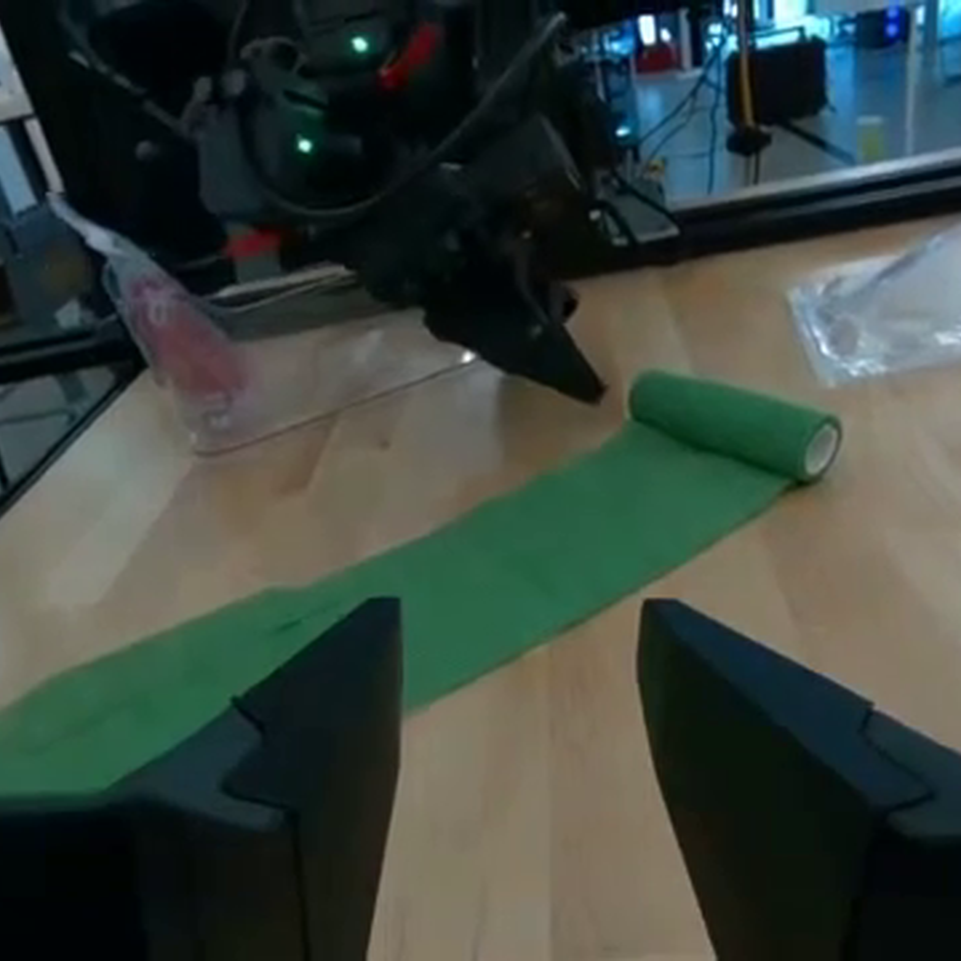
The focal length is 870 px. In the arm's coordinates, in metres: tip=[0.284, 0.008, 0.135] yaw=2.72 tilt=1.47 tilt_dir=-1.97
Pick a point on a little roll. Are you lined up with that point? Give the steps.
Little roll: at (727, 425)
Going straight down, the gripper lands: below the image
Offset right in the image ≈ 0.101 m
Offset up in the image ≈ 0.271 m
Image right, in the arm's axes = (cos(yaw), sin(yaw)) = (cos(2.72), sin(2.72)) = (-0.912, 0.409)
Image up, in the arm's axes = (-sin(yaw), cos(yaw)) = (-0.409, -0.912)
Move = offset right · image right + offset up · image up = 0.101 · (-0.912, 0.409) + 0.271 · (-0.409, -0.912) = (-0.203, -0.206) m
Goal = tip + move = (0.284, 0.008) + (-0.203, -0.206) = (0.081, -0.198) m
Length of the move = √((-0.203)² + (-0.206)²) = 0.289 m
Lined up (within 0.02 m)? 0.289 ≥ 0.02, so no
